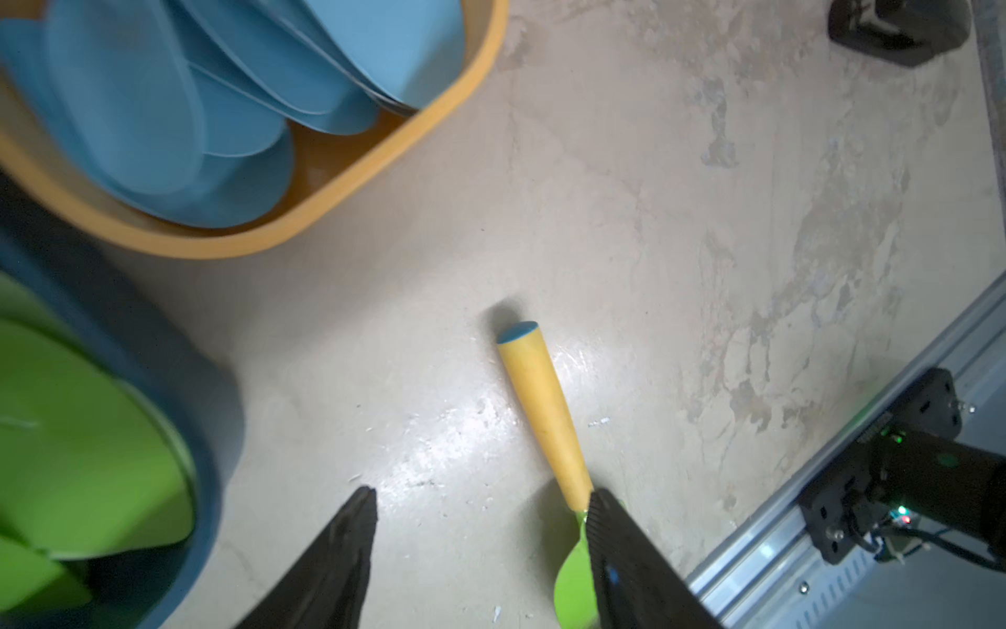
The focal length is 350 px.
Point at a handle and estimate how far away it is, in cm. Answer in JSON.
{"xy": [522, 348], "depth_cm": 18.3}
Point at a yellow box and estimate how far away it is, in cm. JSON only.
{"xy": [75, 195], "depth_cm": 9.3}
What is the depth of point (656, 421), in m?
0.244
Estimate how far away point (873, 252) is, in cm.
29.9
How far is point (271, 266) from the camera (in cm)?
16.7
